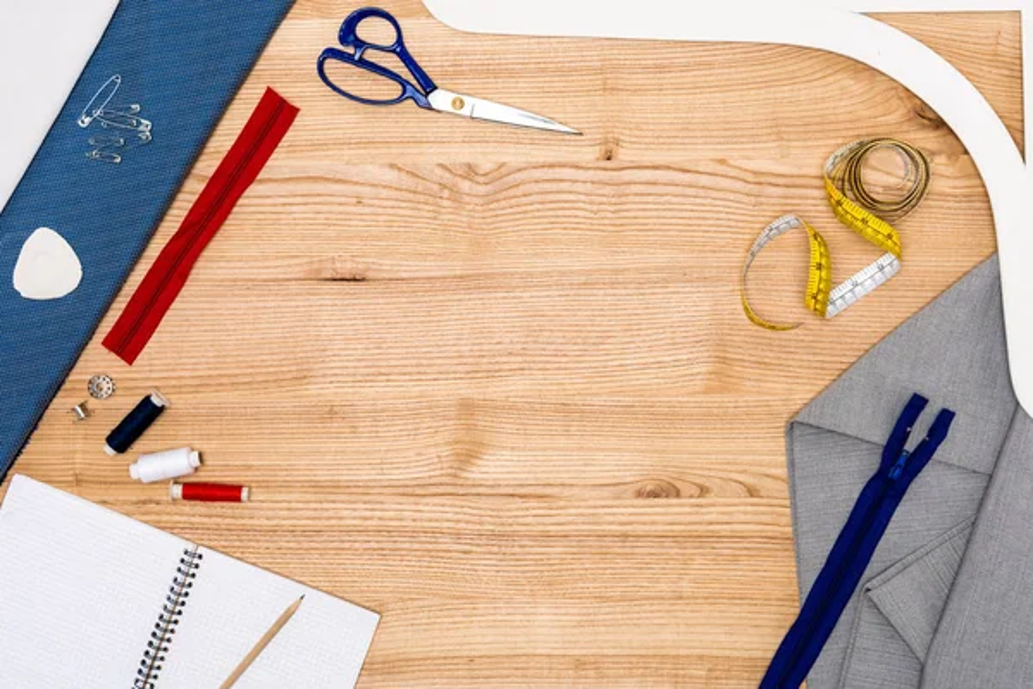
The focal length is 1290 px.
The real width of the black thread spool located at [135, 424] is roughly 1.9 centimeters.
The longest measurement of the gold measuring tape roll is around 18.3 centimeters.
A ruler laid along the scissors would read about 20.9 centimeters.
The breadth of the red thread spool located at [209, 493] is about 1.4 centimeters.
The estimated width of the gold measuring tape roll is 10.1 centimeters.
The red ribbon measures 2.6 centimeters across.
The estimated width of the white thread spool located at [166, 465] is 2.2 centimeters.
